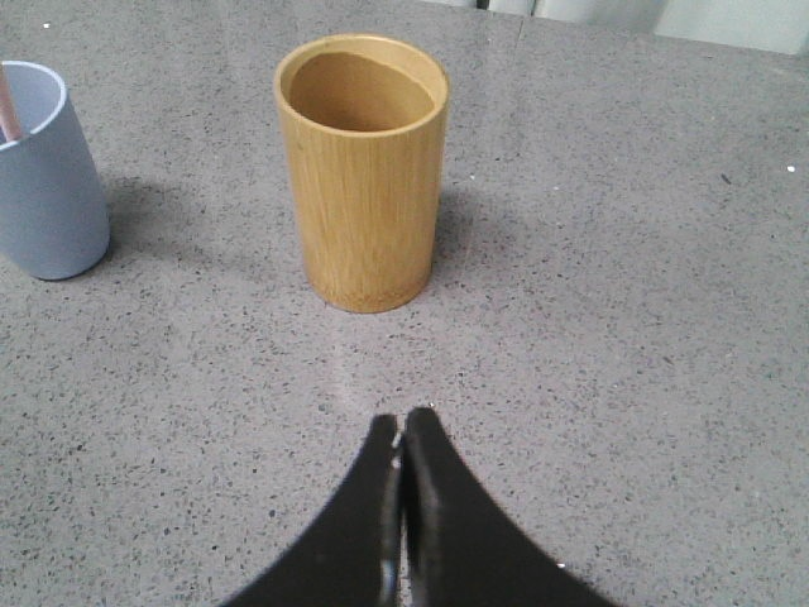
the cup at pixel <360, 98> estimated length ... 14.7 centimeters
